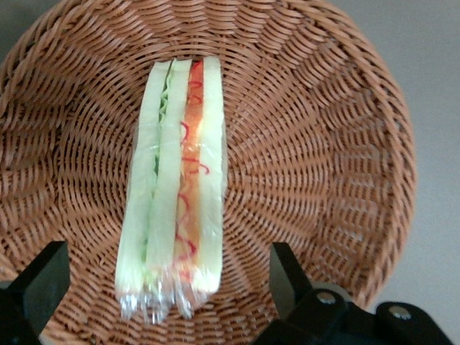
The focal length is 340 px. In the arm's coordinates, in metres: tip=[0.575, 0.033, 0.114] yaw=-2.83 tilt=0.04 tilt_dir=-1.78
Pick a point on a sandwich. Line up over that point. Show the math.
Sandwich: pixel (176, 186)
Going straight down, the gripper lands at: (172, 247)
Offset right in the image ≈ 0.002 m
Offset up in the image ≈ 0.025 m
Image right, in the arm's axes = (cos(yaw), sin(yaw)) = (cos(-2.83), sin(-2.83)) = (-0.952, -0.307)
Image up, in the arm's axes = (-sin(yaw), cos(yaw)) = (0.307, -0.952)
Move = offset right × image right + offset up × image up = 0.002 × (-0.952, -0.307) + 0.025 × (0.307, -0.952) = (0.006, -0.024) m
Goal = tip + move = (0.575, 0.033) + (0.006, -0.024) = (0.581, 0.009) m
Length of the move = √(0.006² + (-0.024)²) = 0.025 m
Lined up to begin with (within 0.02 m)? 0.025 ≥ 0.02, so no
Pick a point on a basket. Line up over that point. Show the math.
Basket: pixel (319, 142)
Going straight down, the gripper lands at: (172, 247)
Offset right in the image ≈ 0.108 m
Offset up in the image ≈ 0.035 m
Image right, in the arm's axes = (cos(yaw), sin(yaw)) = (cos(-2.83), sin(-2.83)) = (-0.952, -0.307)
Image up, in the arm's axes = (-sin(yaw), cos(yaw)) = (0.307, -0.952)
Move = offset right × image right + offset up × image up = 0.108 × (-0.952, -0.307) + 0.035 × (0.307, -0.952) = (-0.092, -0.066) m
Goal = tip + move = (0.575, 0.033) + (-0.092, -0.066) = (0.483, -0.033) m
Length of the move = √((-0.092)² + (-0.066)²) = 0.113 m
Lined up to begin with (within 0.02 m)? 0.113 ≥ 0.02, so no
